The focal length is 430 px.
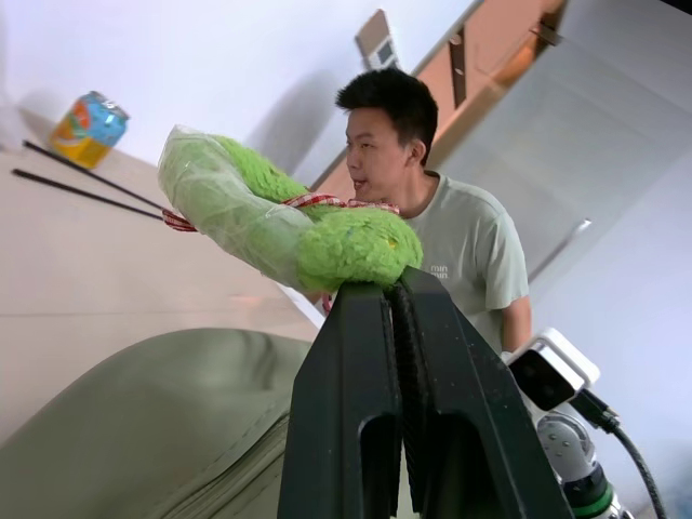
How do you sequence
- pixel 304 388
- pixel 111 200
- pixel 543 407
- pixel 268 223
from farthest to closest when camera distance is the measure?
1. pixel 111 200
2. pixel 543 407
3. pixel 268 223
4. pixel 304 388

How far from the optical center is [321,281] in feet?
0.284

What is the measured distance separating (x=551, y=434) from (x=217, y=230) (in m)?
0.345

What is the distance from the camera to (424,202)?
94.4 centimetres

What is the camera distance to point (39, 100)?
499mm

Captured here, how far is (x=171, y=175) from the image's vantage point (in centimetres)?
11.5

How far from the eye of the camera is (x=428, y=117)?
0.873 m

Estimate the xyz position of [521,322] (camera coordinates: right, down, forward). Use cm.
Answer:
(38.6, 13.9, 94.4)

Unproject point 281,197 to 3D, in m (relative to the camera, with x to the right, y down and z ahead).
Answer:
(-0.018, -0.017, 0.113)

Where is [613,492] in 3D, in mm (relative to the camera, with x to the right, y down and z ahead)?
(235, 206, 371)

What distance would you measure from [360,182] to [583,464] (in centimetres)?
68.1

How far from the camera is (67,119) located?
46.4 cm

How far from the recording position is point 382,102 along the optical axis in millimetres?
834

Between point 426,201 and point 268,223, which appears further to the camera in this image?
point 426,201

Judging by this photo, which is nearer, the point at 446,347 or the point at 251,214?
the point at 446,347

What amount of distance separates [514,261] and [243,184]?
0.894 meters

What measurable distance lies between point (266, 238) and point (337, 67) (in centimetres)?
92.3

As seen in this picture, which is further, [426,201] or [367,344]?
[426,201]

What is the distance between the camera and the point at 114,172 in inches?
21.74

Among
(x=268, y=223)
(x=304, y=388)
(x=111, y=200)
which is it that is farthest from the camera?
(x=111, y=200)

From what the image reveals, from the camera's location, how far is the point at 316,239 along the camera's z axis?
0.287 ft

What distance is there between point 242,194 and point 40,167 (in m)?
0.439

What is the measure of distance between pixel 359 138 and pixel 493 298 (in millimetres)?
450
